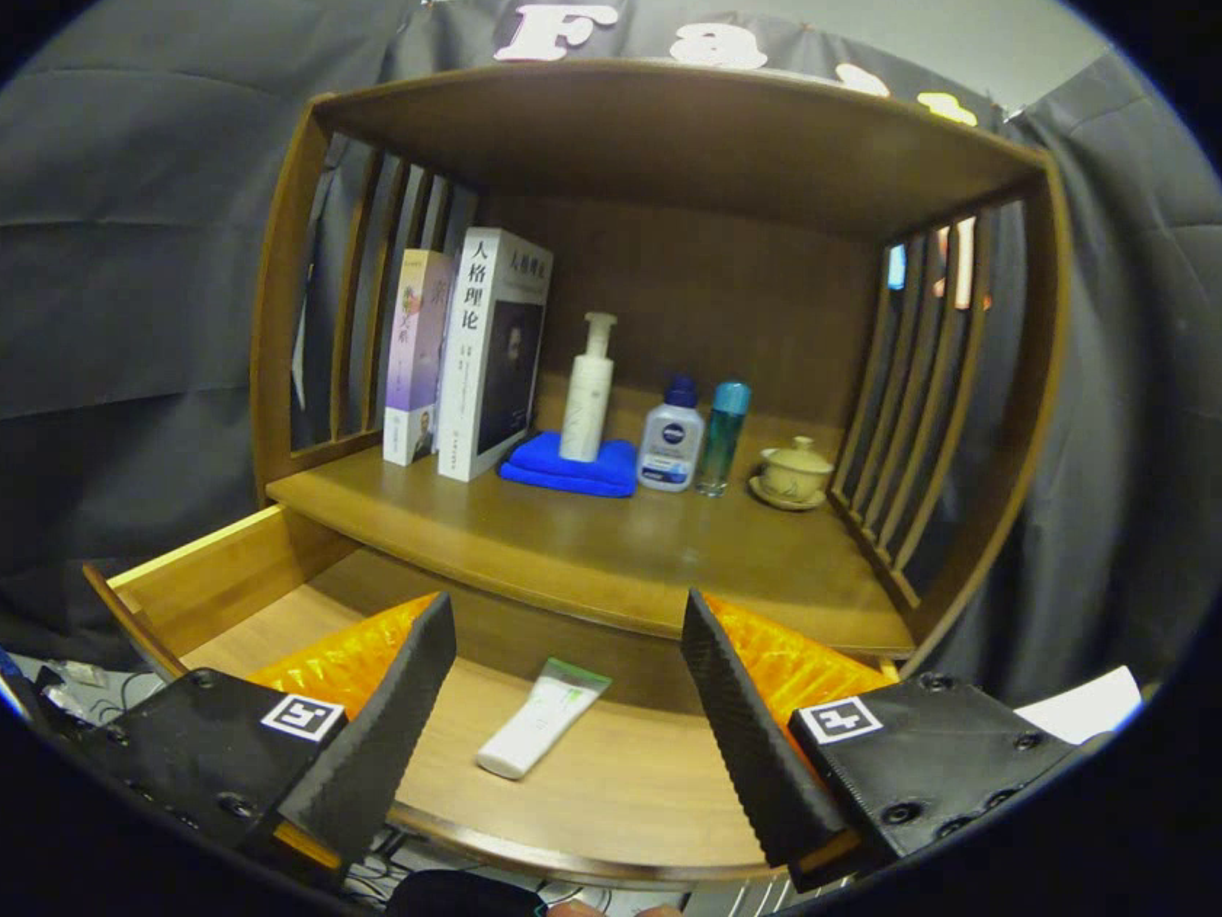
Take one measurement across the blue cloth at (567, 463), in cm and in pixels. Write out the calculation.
True size ≈ 12.2 cm
Edge pixels: (510, 457), (634, 470)
Size in pixels = sqrt((634 - 510)^2 + (470 - 457)^2) = 125 px
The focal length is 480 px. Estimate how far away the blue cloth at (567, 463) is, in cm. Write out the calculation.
Depth = focal length * true size / size in pixels = 480 * 12.2 / 125 = 46.8 cm
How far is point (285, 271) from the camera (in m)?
0.307
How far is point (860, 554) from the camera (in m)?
0.368
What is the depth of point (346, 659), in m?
0.092
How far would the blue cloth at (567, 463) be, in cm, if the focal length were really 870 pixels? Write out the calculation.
Depth = focal length * true size / size in pixels = 870 * 12.2 / 125 = 84.9 cm
